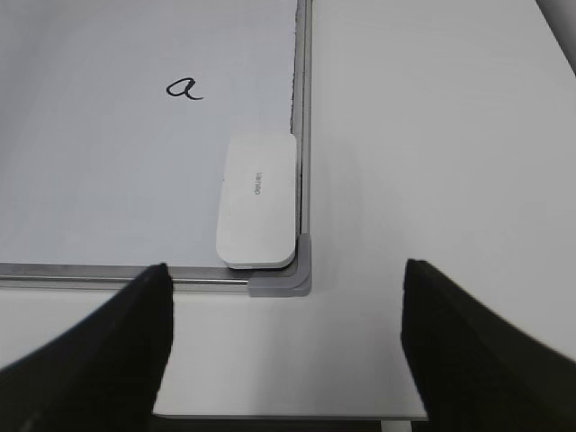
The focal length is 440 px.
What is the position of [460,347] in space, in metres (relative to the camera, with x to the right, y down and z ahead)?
(0.033, 0.029, 0.088)

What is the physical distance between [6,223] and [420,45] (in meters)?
0.456

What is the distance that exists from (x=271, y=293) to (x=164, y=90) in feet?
0.862

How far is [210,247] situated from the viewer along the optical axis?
0.361 metres

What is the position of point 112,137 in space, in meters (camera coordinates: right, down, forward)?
(-0.175, -0.061, 0.437)

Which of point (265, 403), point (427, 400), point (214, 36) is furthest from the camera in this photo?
point (214, 36)

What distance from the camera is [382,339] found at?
320mm

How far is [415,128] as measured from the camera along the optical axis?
0.435 meters

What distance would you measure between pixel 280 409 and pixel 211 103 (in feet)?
0.986

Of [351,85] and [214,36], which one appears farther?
[214,36]

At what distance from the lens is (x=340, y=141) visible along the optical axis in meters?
0.428

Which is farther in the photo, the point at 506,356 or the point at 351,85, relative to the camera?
the point at 351,85

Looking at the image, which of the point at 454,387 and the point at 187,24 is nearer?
the point at 454,387

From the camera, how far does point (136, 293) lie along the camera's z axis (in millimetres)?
98

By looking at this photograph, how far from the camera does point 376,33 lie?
522 mm

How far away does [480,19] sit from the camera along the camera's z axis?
529 millimetres

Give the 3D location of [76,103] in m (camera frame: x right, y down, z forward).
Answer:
(-0.224, -0.100, 0.466)

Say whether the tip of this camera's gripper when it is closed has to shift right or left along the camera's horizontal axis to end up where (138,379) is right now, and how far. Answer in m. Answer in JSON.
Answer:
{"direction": "left", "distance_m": 0.031}

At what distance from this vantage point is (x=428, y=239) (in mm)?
364

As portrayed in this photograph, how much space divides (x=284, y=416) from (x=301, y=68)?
34.5cm

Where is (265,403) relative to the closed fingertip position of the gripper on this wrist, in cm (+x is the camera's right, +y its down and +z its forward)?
(-1.5, 11.2, 17.8)

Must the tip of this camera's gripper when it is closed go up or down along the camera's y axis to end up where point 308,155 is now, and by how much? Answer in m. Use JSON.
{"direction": "up", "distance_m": 0.067}

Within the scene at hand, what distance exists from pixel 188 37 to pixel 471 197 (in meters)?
0.364

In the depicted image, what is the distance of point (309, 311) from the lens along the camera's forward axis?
333mm

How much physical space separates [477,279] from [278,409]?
0.581 ft

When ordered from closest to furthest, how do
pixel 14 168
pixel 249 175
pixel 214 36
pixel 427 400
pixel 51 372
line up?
pixel 51 372
pixel 427 400
pixel 249 175
pixel 14 168
pixel 214 36

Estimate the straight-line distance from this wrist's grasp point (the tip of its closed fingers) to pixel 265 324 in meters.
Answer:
0.219
